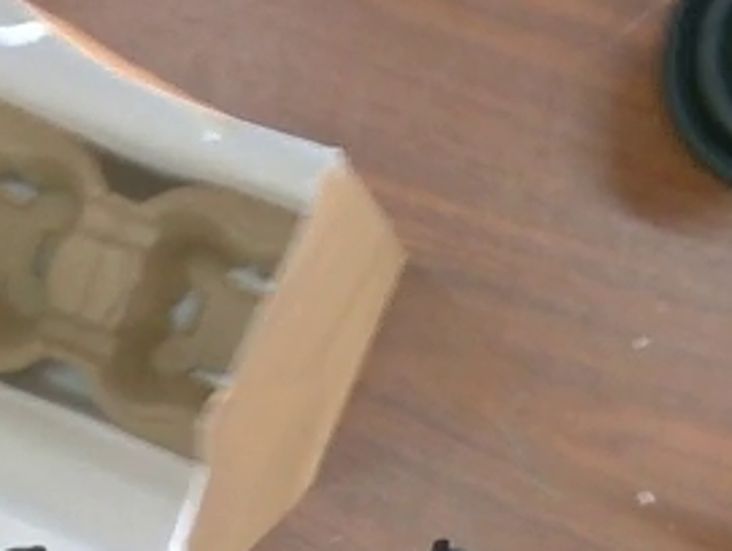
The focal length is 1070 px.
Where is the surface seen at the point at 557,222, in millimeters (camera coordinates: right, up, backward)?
(78, 20, -458)

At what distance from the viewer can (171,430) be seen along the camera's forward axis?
422 millimetres

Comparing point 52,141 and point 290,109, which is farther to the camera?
point 290,109

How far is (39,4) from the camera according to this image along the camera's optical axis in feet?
1.583

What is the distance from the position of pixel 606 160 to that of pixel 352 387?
13.9 cm

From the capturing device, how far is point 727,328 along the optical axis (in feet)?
1.478

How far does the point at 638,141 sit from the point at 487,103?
63mm

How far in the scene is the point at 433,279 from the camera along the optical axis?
462mm

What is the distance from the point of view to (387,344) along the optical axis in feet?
1.518

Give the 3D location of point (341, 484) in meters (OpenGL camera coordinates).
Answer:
(-0.011, -0.092, -0.462)

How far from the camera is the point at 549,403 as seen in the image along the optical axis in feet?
1.495

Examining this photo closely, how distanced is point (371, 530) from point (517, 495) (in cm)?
6.4

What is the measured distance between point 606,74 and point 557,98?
21 mm

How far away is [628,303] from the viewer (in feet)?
1.491

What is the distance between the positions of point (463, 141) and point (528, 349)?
91 mm

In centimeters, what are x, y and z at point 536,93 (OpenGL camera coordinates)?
(6.8, 7.3, -46.1)

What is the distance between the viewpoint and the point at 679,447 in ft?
1.478

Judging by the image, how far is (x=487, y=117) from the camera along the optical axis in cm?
46.2

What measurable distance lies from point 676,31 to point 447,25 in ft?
0.395

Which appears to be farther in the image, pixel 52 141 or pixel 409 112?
pixel 409 112
